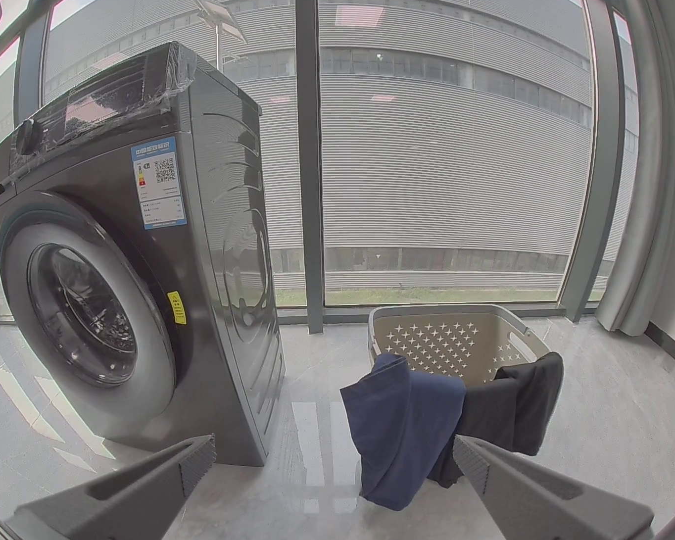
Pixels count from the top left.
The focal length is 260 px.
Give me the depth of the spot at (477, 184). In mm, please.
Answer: 1074 millimeters
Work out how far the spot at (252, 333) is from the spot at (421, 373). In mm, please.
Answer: 343 millimeters
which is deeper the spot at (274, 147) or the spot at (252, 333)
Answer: The spot at (274, 147)
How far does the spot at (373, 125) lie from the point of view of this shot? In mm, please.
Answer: 982 millimeters
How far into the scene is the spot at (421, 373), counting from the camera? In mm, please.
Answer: 375 millimeters
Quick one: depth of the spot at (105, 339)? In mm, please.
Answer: 453 millimeters
